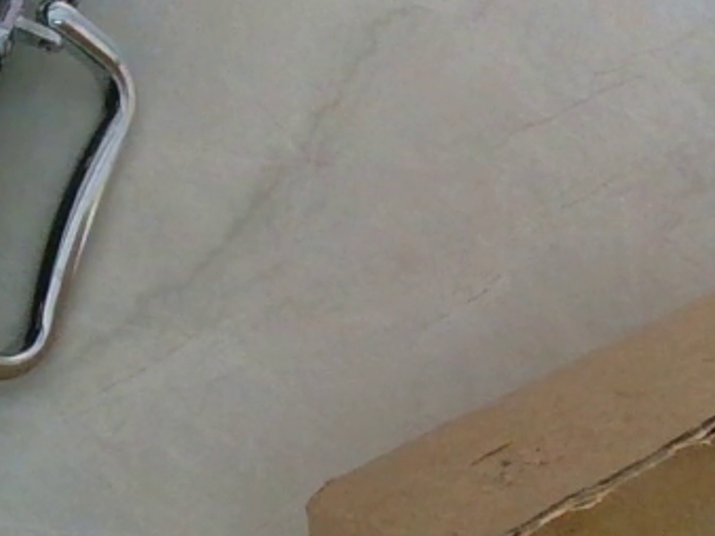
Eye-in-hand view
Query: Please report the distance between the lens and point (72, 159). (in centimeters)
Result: 24.8 centimeters
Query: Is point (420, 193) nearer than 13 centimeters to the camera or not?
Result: nope
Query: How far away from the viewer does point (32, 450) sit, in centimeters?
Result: 22.8 centimeters
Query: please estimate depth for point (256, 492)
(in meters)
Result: 0.241 meters
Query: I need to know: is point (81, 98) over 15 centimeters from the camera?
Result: yep
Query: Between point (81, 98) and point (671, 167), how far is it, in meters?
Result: 0.210 meters
